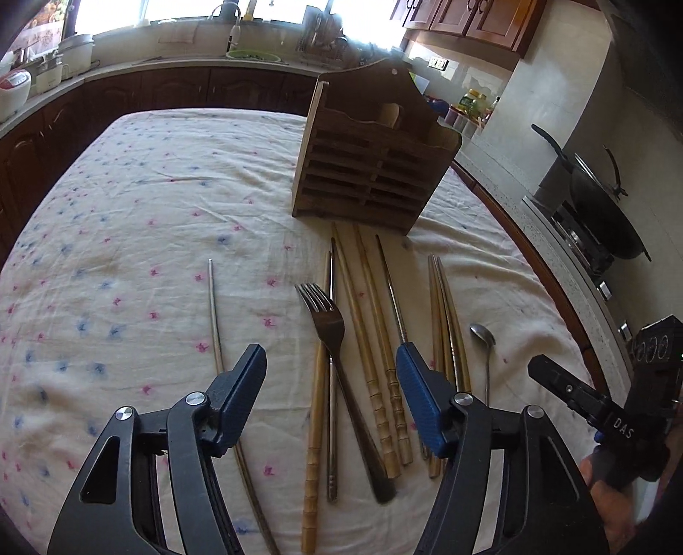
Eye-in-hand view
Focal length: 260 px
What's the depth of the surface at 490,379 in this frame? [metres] Approx. 0.204 metres
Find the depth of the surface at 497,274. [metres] Approx. 0.323 metres
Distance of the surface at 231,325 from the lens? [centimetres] Approx. 17.2 centimetres
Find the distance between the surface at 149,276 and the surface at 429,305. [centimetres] Approx. 25.0 centimetres
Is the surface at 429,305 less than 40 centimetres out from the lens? Yes
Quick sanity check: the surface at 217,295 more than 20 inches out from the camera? No
